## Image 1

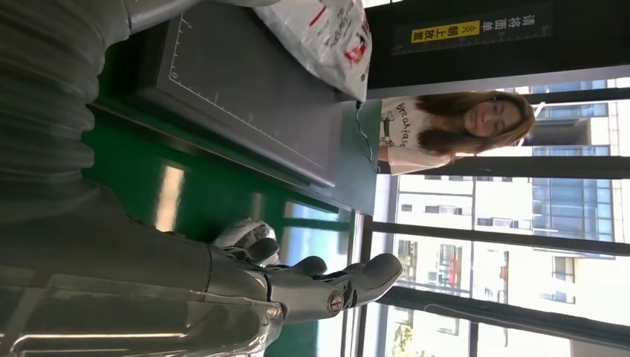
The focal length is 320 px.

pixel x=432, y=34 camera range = 19 inches
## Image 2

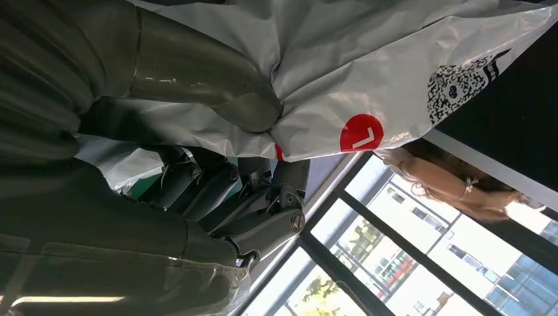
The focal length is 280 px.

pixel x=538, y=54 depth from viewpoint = 8 inches
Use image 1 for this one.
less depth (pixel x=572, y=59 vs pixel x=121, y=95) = pixel x=121, y=95
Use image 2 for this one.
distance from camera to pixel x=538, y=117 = 8 inches
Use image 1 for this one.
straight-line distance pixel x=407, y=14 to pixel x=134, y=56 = 17 inches
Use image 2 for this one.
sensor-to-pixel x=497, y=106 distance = 8 inches
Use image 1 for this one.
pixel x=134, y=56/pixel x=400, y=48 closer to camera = pixel x=134, y=56
